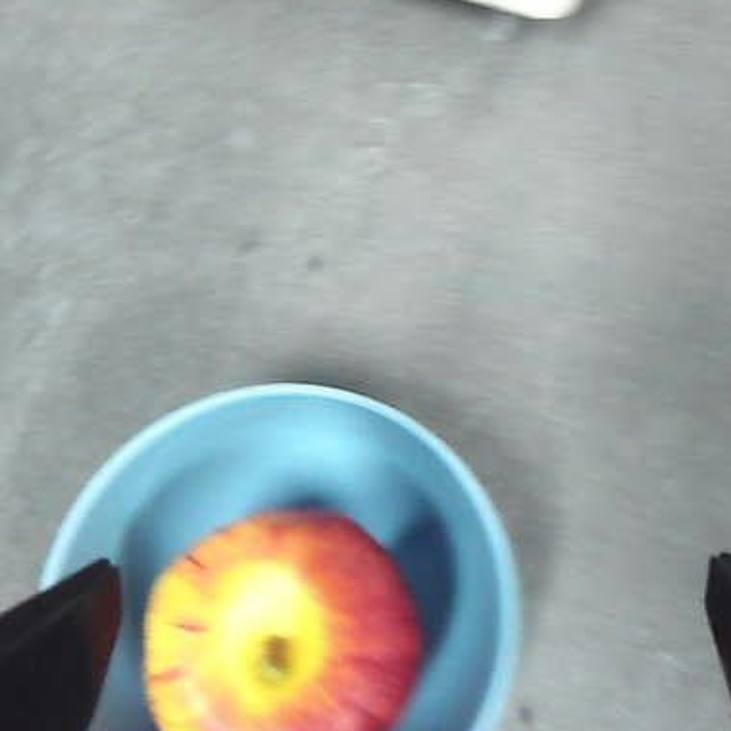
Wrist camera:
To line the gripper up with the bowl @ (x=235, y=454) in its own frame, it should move 5.5 centimetres to the left and 4.5 centimetres down.
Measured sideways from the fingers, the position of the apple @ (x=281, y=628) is 3.4 centimetres to the left.
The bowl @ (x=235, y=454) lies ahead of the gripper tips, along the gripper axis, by 13.1 centimetres.
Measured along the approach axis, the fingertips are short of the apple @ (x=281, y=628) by 7.2 centimetres.
